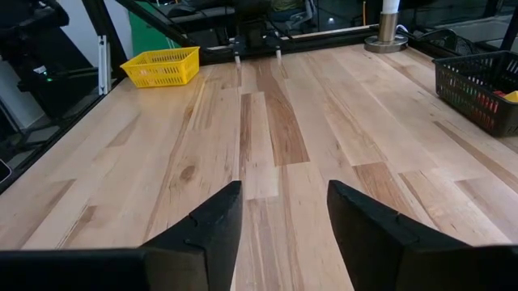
In the wrist camera, up or down from the end effector centerline, how far is the black basket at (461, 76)?
up by 2.3 cm
Could you tell me how far to the left or right the black basket is from the fingers?
right by 25.0 cm
